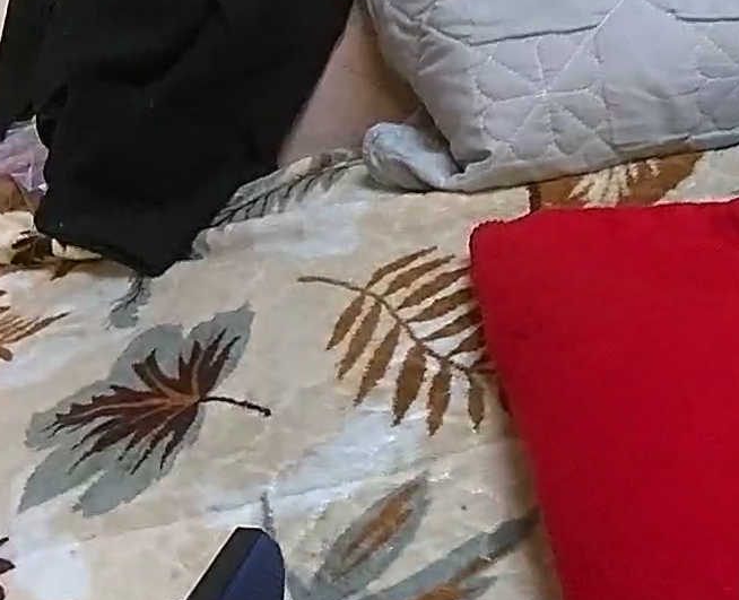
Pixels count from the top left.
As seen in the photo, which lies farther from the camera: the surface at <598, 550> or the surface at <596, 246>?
The surface at <596, 246>
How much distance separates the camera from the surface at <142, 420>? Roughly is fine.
14 in
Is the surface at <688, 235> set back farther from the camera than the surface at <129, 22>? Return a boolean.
False
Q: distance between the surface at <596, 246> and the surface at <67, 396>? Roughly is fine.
12 in
